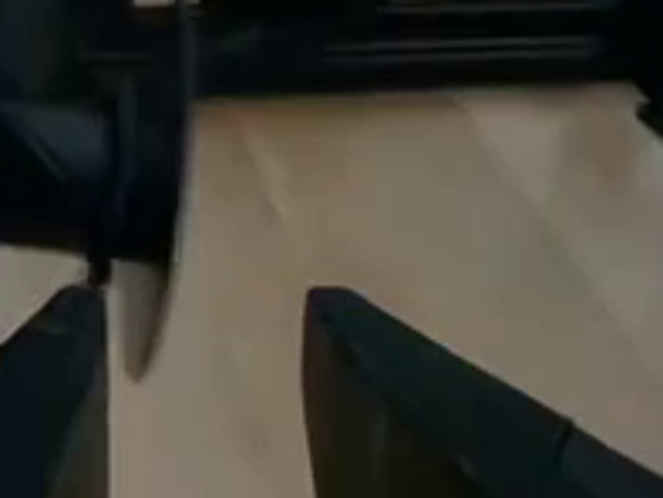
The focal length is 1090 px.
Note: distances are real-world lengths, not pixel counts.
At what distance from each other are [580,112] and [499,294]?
17.7cm

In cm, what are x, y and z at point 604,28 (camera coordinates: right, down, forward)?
(15.8, -13.3, 68.6)

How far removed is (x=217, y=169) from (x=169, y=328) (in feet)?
0.382

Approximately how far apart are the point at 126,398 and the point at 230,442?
0.144ft

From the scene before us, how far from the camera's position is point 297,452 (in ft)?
1.391

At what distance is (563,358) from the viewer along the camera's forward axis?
0.491 meters

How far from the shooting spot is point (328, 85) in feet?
2.037

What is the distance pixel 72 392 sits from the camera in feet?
0.263

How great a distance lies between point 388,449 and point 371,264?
16.94 inches

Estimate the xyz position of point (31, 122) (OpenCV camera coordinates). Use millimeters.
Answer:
(-52, -22, 182)

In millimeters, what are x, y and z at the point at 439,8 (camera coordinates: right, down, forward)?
(63, -147, 682)

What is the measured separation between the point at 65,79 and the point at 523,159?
0.428 metres

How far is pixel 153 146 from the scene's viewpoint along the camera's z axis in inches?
6.94

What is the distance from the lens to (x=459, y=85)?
25.58 inches

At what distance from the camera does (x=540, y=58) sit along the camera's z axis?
66.1 cm

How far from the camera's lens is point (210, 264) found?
49.5 cm

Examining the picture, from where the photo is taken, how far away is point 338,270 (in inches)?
20.04
